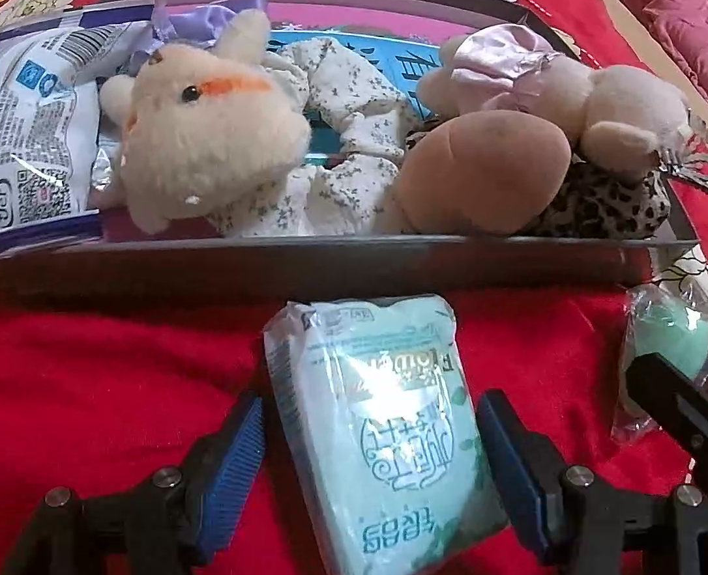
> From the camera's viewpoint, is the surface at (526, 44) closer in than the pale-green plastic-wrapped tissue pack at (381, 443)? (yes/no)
No
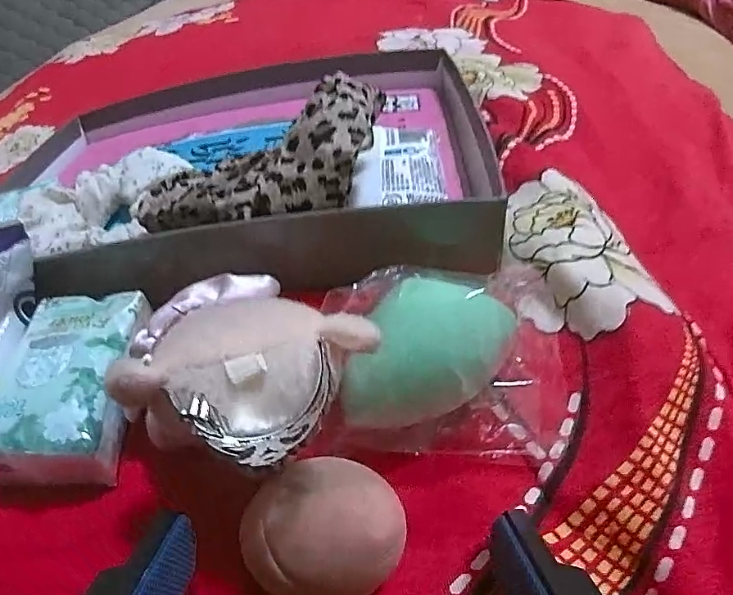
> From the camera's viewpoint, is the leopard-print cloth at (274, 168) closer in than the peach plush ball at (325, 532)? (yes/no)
No
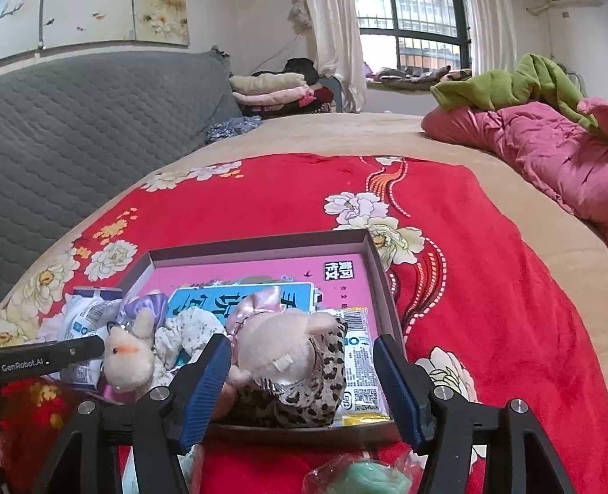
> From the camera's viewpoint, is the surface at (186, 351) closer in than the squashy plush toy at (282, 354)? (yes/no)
No
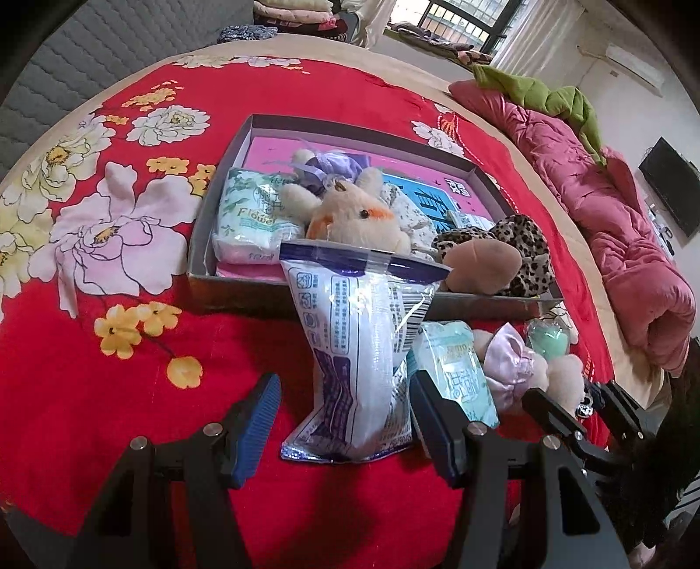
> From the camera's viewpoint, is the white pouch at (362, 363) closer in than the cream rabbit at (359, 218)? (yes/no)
Yes
